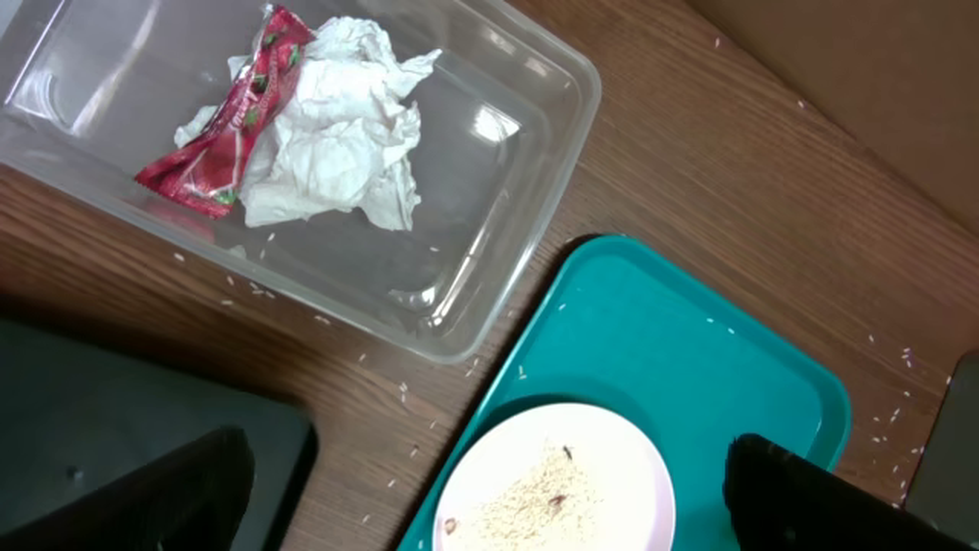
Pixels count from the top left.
Lateral offset, tool tip to the red wrapper at pixel (x=214, y=130)? Roughly is fine.
left: 16 centimeters
If the end effector should aim straight at the plate at pixel (x=557, y=490), what in-plane move is needed? Roughly is fine.
right: 5 centimeters, down: 24 centimeters
What is the forward (approach-axis) distance from the jaw tips to the plate at pixel (x=557, y=490)? Roughly is fine.
20 centimeters
